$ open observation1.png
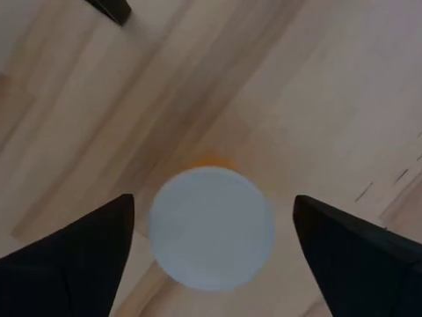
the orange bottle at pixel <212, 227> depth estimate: 9.8 centimetres
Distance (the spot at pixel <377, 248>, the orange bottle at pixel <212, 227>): 4.9 centimetres
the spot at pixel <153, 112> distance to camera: 15.9 centimetres
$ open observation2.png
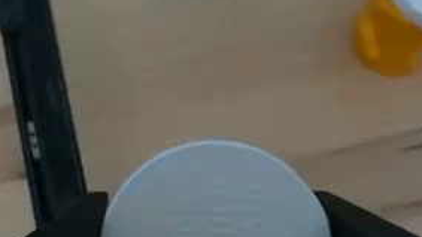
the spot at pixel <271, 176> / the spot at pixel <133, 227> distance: 2.9 centimetres
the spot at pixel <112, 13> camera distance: 23.6 centimetres
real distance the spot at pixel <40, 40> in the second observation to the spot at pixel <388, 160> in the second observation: 26.3 centimetres
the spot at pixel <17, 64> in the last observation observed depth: 37.9 centimetres
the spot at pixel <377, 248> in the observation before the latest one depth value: 6.9 centimetres
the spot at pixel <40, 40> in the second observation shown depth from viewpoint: 19.9 centimetres
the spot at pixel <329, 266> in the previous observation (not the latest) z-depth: 8.7 centimetres
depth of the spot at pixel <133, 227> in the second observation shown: 9.2 centimetres
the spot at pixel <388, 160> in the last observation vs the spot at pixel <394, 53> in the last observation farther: the spot at pixel <388, 160> in the last observation
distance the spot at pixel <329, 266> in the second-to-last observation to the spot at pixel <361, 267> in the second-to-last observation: 1.4 centimetres
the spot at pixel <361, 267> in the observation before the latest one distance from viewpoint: 7.4 centimetres
